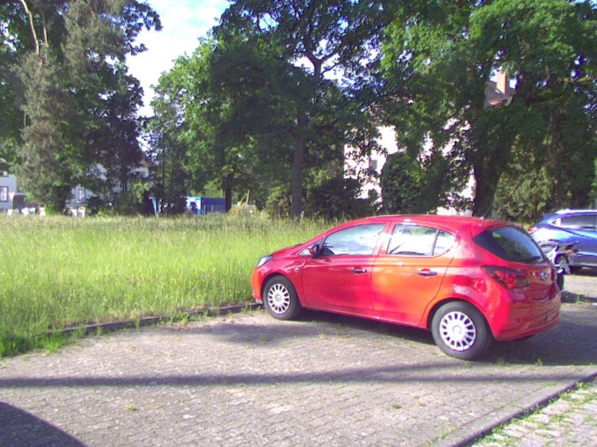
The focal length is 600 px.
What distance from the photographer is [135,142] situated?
52.6 m

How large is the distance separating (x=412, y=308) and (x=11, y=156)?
22.3 meters

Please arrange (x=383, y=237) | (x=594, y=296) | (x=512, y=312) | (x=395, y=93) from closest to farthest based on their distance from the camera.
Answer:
(x=512, y=312)
(x=383, y=237)
(x=594, y=296)
(x=395, y=93)

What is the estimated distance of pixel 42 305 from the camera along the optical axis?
693 cm

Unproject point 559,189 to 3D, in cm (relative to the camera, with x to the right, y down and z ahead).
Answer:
(2071, -272, 5313)

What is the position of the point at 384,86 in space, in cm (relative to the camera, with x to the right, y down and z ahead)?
(409, -645, 3044)

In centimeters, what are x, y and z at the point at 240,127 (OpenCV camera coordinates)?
(-310, -490, 3161)

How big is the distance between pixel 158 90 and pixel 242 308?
153 ft

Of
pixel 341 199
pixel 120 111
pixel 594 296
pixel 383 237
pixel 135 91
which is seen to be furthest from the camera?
pixel 135 91

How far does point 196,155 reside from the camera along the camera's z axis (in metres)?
60.9

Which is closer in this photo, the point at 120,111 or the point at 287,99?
the point at 287,99

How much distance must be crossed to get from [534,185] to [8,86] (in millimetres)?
43487

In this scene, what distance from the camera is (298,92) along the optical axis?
27.5 m

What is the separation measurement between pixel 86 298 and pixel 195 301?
152cm

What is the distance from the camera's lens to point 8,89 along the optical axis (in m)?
24.4

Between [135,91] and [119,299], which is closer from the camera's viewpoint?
[119,299]

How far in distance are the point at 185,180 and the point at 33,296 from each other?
1840 inches

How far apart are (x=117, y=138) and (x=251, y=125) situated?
2410cm

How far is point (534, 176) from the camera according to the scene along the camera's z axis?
54.0 meters

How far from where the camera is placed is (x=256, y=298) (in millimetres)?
9175

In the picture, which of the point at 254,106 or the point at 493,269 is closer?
the point at 493,269

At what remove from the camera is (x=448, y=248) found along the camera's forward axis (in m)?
6.99

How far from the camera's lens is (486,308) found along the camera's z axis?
665cm
